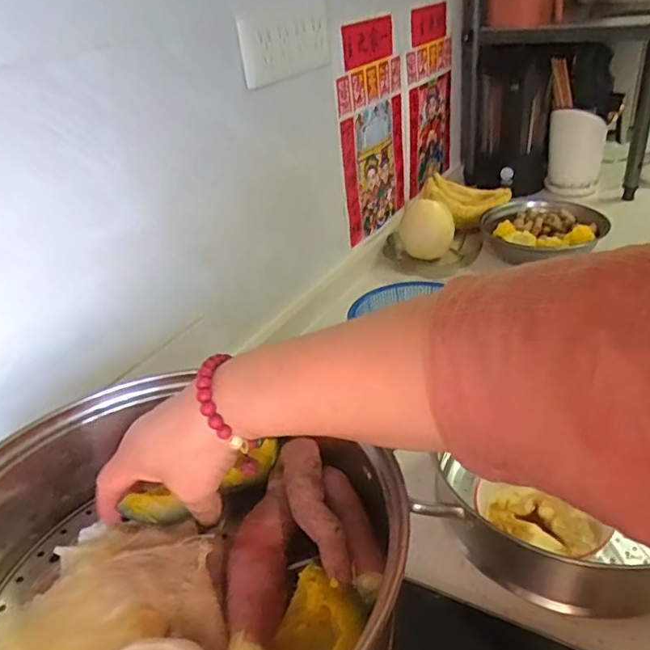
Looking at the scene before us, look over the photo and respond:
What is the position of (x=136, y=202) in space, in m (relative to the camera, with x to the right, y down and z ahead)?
(-0.190, -0.123, 0.603)

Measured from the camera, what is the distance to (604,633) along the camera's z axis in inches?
17.43

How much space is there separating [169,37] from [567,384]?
558mm

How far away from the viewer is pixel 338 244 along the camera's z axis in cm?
98.3

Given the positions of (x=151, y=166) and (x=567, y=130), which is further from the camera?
(x=567, y=130)

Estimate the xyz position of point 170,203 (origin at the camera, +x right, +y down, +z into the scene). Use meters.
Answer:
(-0.168, -0.132, 0.648)

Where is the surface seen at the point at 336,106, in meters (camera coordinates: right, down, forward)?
(0.018, -0.325, 0.877)

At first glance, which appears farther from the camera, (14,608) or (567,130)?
(567,130)

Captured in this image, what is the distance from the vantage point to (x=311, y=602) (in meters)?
0.31

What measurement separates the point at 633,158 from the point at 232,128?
0.91 metres

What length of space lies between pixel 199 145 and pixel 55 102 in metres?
0.19

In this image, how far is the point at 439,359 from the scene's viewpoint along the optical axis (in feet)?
0.81

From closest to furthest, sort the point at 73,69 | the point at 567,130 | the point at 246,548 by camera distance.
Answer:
1. the point at 246,548
2. the point at 73,69
3. the point at 567,130

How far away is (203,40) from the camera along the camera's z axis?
2.106ft

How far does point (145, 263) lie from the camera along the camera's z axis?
63.2 cm

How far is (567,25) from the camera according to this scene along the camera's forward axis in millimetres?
1136

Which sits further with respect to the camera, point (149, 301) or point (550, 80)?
point (550, 80)

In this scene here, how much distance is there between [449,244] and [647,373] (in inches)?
34.39

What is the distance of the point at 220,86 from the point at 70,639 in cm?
56.9

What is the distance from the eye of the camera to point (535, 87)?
3.760 feet

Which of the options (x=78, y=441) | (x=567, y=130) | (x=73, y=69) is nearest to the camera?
(x=78, y=441)

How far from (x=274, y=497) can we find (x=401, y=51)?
0.89 m

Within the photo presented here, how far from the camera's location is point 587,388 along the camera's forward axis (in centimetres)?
21.7
